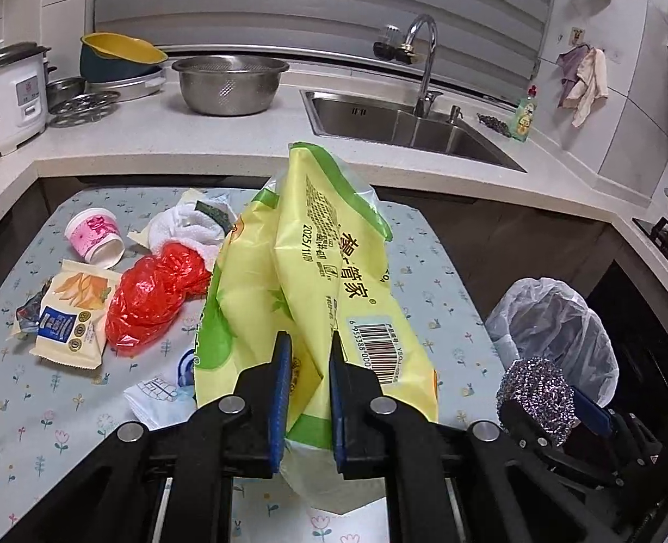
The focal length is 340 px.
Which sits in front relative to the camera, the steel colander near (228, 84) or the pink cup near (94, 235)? The pink cup.
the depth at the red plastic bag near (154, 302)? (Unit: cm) Roughly 29.1 centimetres.
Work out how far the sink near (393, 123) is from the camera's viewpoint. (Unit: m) Roughly 1.003 metres.
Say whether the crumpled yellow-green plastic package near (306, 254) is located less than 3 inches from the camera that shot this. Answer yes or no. No.
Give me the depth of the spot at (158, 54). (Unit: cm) Roughly 74.2 centimetres.
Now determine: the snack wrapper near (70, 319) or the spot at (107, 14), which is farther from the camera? The spot at (107, 14).
